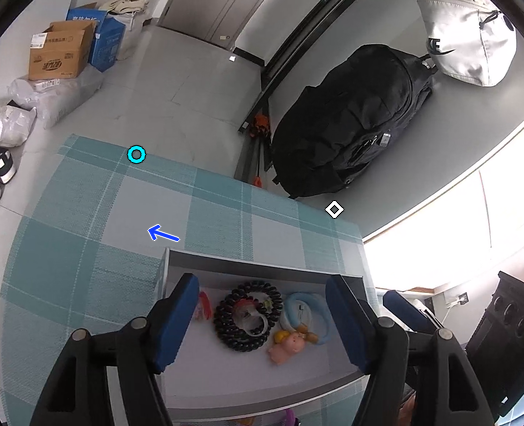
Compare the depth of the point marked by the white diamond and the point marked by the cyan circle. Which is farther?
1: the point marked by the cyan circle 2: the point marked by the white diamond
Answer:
2: the point marked by the white diamond
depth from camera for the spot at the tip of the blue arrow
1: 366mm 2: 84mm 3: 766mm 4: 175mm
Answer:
4: 175mm
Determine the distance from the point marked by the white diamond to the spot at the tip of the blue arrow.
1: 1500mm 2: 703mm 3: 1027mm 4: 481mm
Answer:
4: 481mm
